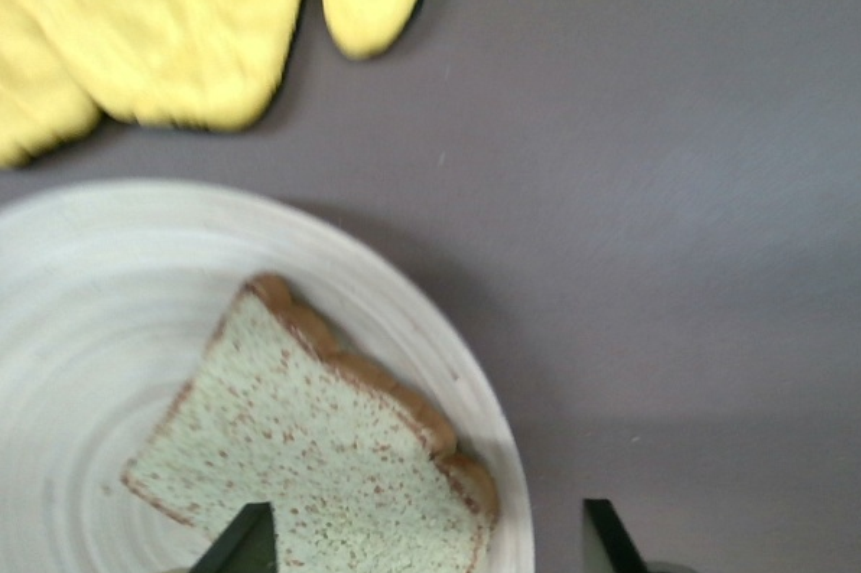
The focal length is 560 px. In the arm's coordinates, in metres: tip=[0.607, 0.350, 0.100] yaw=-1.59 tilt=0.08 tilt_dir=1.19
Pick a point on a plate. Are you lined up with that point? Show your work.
Plate: at (103, 324)
Where the gripper would land: (448, 448)
Error right in the picture ≈ -0.152 m
Error up in the picture ≈ 0.049 m
Picture right, in the arm's axes = (cos(yaw), sin(yaw)) = (cos(-1.59), sin(-1.59)) = (-0.019, -1.000)
Picture up, in the arm's axes = (-sin(yaw), cos(yaw)) = (1.000, -0.019)
Move = error right × picture right + error up × picture up = -0.152 × (-0.019, -1.000) + 0.049 × (1.000, -0.019) = (0.052, 0.151) m
Target = tip + move = (0.607, 0.350) + (0.052, 0.151) = (0.659, 0.501) m
Distance to move = √(0.052² + 0.151²) = 0.160 m
Lined up (within 0.02 m)? 0.160 ≥ 0.02, so no
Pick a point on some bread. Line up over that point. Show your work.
Bread: at (318, 461)
Where the gripper would land: (448, 448)
Error right in the picture ≈ -0.055 m
Error up in the picture ≈ -0.007 m
Picture right, in the arm's axes = (cos(yaw), sin(yaw)) = (cos(-1.59), sin(-1.59)) = (-0.019, -1.000)
Picture up, in the arm's axes = (-sin(yaw), cos(yaw)) = (1.000, -0.019)
Move = error right × picture right + error up × picture up = -0.055 × (-0.019, -1.000) + (-0.007) × (1.000, -0.019) = (-0.006, 0.055) m
Target = tip + move = (0.607, 0.350) + (-0.006, 0.055) = (0.601, 0.405) m
Distance to move = √((-0.006)² + 0.055²) = 0.055 m
Already lined up (within 0.02 m)? 0.055 ≥ 0.02, so no
